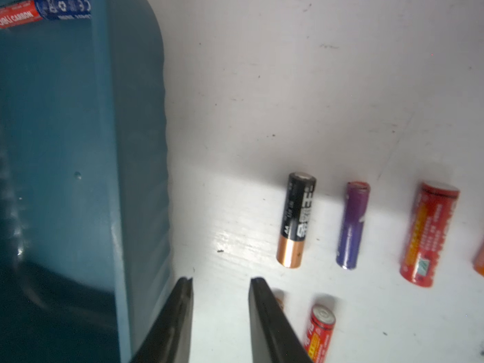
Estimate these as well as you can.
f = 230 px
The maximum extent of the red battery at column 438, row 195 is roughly 0.047 metres.
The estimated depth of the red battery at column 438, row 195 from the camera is 0.103 metres.
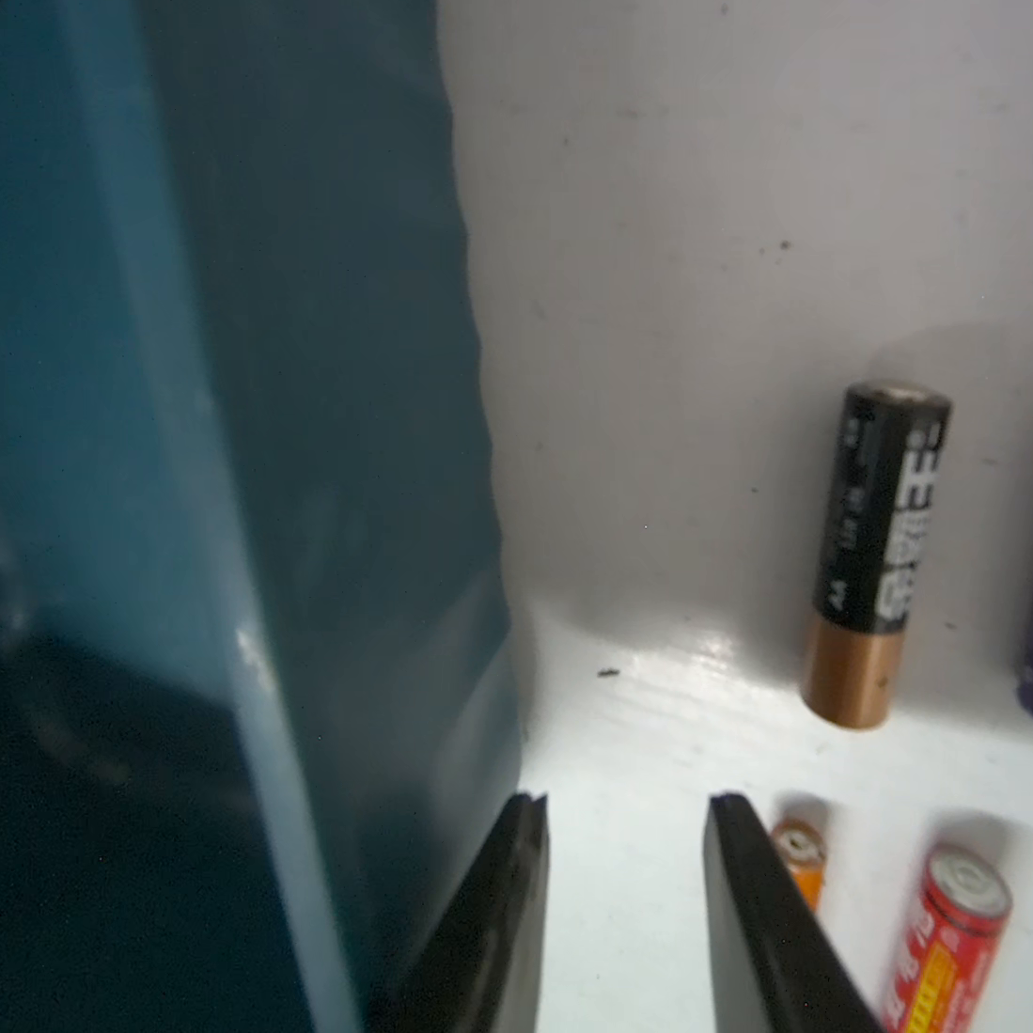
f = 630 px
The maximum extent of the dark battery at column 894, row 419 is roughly 0.047 metres.
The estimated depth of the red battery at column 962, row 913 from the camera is 0.101 metres.
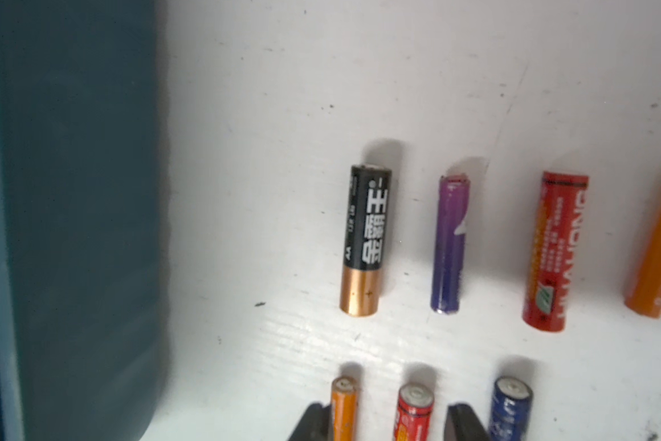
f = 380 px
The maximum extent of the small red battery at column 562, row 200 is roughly 0.045 metres.
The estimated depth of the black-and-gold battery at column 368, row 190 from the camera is 0.122 metres.
